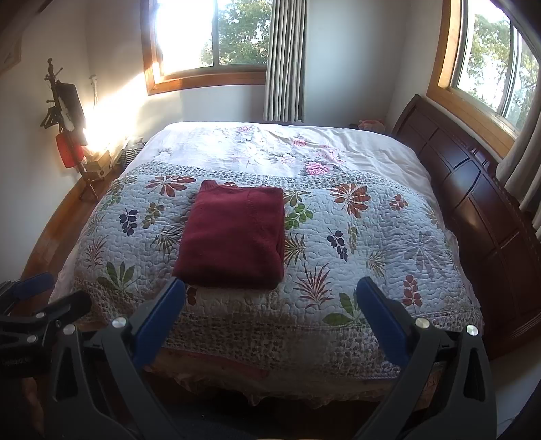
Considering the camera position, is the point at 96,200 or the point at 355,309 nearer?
the point at 355,309

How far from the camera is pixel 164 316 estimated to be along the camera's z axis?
0.293 ft

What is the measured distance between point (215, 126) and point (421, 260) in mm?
1490

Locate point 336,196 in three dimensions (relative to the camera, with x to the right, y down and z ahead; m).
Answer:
(0.202, -0.073, 0.620)

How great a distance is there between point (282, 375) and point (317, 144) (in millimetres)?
1199

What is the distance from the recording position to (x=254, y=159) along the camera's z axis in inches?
44.13

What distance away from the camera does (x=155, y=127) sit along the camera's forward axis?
207.2 cm

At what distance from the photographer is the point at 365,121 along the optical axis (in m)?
1.750

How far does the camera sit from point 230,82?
173.1 centimetres

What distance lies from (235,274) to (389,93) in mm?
2273

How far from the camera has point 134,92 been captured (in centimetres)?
171.6

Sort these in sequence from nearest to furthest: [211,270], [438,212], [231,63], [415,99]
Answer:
[211,270] < [438,212] < [415,99] < [231,63]

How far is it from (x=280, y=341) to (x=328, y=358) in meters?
0.123

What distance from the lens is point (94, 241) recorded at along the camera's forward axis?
44.7cm

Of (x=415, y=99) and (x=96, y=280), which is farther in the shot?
(x=415, y=99)

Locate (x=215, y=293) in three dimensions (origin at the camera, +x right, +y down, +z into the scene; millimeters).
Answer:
(-116, 156, 415)

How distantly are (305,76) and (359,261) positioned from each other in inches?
68.91

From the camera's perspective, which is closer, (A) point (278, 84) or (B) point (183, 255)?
(B) point (183, 255)

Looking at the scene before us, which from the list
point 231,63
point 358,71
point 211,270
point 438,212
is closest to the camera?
point 211,270

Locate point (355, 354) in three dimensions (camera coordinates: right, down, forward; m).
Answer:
(0.202, 0.321, 0.395)

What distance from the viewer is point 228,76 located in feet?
5.514

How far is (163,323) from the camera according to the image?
0.088m

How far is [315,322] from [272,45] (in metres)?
1.942
